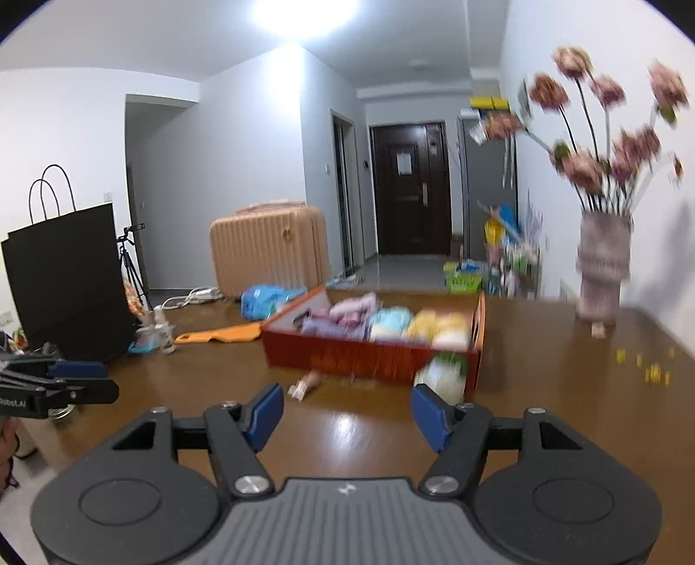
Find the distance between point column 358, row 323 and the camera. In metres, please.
Close to 0.56 m.
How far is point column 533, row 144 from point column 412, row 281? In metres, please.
Somewhere around 2.12 m.
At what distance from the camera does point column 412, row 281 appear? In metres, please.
The depth is 3.65 m.
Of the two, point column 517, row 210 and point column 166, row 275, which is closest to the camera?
That would be point column 517, row 210.
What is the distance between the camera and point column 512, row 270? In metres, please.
1.97 m or so.
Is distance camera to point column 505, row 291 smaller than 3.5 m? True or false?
True.
